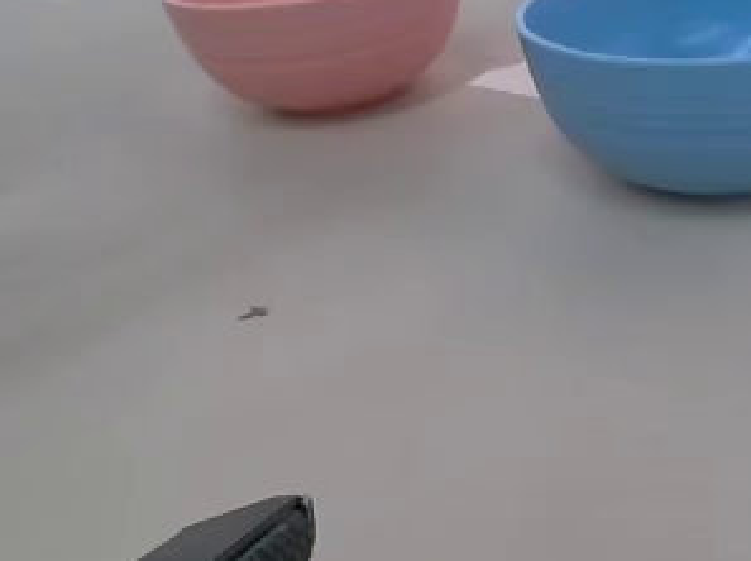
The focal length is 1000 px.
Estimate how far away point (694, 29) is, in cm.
36.6
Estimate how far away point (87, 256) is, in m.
0.348
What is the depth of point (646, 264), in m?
0.298
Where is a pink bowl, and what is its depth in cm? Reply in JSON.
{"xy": [322, 24], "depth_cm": 37.4}
